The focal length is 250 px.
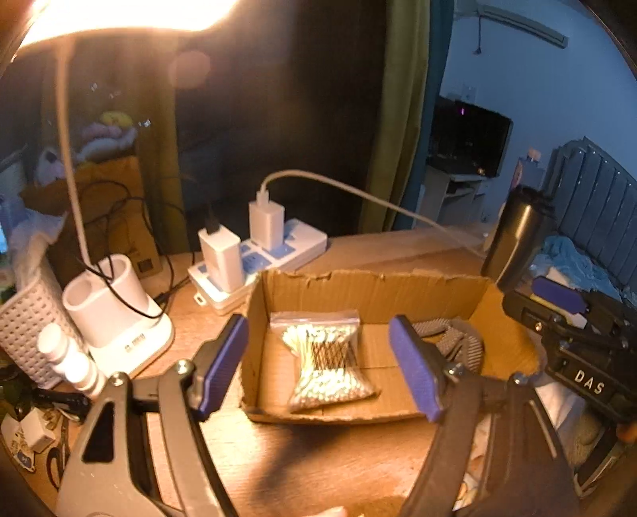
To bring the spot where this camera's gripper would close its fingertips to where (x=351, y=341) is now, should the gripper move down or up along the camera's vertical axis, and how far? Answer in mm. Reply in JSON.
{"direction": "down", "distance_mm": 40}

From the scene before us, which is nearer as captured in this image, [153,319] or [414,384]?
[414,384]

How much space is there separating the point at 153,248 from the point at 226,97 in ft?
1.437

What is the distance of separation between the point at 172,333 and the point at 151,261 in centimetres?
12.0

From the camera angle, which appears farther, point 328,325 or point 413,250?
point 413,250

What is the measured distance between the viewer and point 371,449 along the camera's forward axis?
15.1cm

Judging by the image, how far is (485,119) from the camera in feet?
3.790

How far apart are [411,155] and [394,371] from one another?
33.20 inches

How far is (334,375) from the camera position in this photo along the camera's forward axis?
0.174 m

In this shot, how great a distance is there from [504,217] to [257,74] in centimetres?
64.4

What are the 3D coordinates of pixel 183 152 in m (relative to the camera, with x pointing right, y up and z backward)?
(-0.310, 0.243, -0.468)

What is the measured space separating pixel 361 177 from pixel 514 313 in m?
0.880

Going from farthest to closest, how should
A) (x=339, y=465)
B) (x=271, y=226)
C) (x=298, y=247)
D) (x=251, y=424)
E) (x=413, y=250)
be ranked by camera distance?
(x=413, y=250) > (x=298, y=247) > (x=271, y=226) > (x=251, y=424) > (x=339, y=465)

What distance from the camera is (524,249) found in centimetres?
26.0

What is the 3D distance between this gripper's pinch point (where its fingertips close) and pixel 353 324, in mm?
106

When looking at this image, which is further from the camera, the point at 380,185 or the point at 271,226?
the point at 380,185

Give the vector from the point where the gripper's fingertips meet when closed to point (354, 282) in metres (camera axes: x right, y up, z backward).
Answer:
(0.035, 0.010, -0.096)

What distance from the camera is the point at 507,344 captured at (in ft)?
0.626

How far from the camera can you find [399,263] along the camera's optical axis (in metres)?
0.363

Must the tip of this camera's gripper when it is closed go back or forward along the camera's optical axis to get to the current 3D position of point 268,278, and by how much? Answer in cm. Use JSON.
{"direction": "forward", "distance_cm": 8.8}

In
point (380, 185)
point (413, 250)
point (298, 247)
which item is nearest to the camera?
point (298, 247)

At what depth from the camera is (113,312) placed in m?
0.170

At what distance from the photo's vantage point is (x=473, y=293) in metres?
0.242

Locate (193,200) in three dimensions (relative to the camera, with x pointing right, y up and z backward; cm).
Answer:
(-29.0, 13.3, -51.2)

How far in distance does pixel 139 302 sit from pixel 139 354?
56 mm

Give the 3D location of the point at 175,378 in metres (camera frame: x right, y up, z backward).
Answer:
(-0.047, -0.041, -0.064)

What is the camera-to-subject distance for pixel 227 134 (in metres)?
0.536
